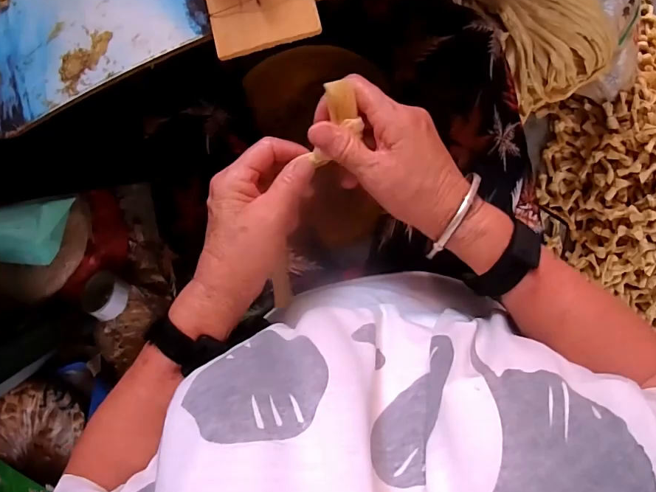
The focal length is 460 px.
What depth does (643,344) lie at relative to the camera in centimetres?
26.3

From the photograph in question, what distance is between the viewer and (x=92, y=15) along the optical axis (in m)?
0.289

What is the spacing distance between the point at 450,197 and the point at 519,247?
5.7 cm

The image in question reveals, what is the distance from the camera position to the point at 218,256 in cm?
30.3

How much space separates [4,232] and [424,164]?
23.65 inches

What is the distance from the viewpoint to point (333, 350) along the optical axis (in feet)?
0.803

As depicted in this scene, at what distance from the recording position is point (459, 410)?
0.649ft

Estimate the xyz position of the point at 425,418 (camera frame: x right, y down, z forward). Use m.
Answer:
(0.052, 0.089, 0.222)

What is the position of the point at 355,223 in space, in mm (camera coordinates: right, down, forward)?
(38, -31, 629)

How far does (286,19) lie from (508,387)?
260mm

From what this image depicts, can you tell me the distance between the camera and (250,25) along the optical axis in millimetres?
280

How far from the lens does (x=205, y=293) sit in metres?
0.302

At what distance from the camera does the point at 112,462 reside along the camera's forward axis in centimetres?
27.0

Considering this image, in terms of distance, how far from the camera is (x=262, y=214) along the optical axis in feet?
1.007

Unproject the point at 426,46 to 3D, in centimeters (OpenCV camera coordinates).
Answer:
(10.1, -20.1, 42.1)

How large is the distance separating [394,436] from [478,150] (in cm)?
29.2

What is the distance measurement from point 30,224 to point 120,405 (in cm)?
42.8
